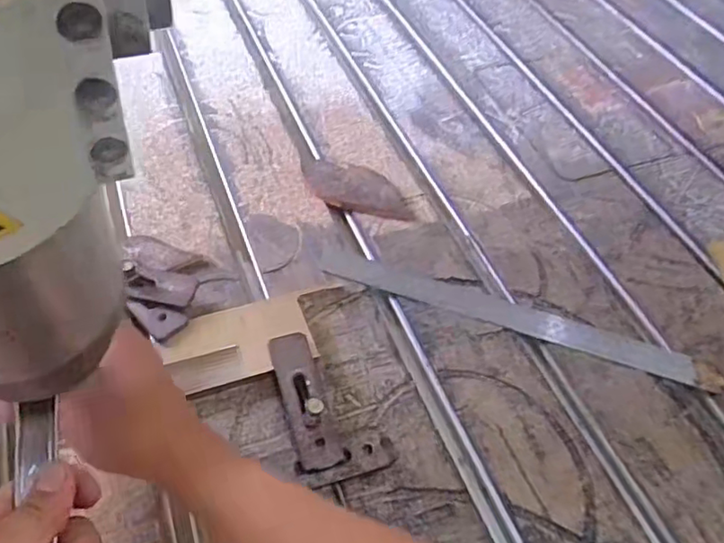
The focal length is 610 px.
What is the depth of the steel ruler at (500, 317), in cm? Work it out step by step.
Opposite edges: (322, 257), (723, 381)
True size: about 35.4 cm
Size in the image = sqrt((723 - 322)^2 + (381 - 257)^2) = 420 px
Distance from the camera = focal length * true size / size in the image = 610 * 35.4 / 420 = 51.4 cm
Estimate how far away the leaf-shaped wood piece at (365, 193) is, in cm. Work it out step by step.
Opposite edges: (302, 161), (416, 219)
True size: about 12.2 cm
Size in the image = sqrt((416 - 302)^2 + (219 - 161)^2) = 128 px
Distance from the camera = focal length * true size / size in the image = 610 * 12.2 / 128 = 58.1 cm
